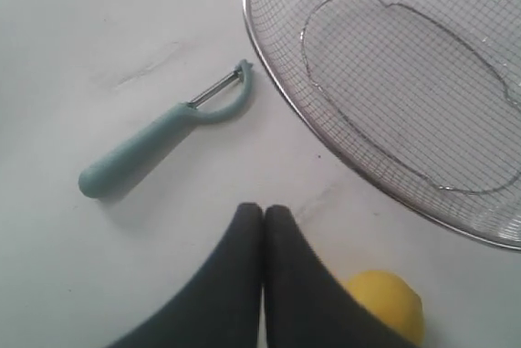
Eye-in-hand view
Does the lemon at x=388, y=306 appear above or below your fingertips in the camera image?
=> below
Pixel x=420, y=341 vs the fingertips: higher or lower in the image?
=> lower
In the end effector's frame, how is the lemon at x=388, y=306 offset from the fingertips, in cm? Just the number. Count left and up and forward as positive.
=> [-7.4, -12.5, 11.3]
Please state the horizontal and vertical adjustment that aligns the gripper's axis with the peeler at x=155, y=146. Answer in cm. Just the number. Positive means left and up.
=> [8.3, -6.9]
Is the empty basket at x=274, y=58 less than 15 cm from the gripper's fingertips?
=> no
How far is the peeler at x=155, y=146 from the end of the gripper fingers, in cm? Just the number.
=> 24.6
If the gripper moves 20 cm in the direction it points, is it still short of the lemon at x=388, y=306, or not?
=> no
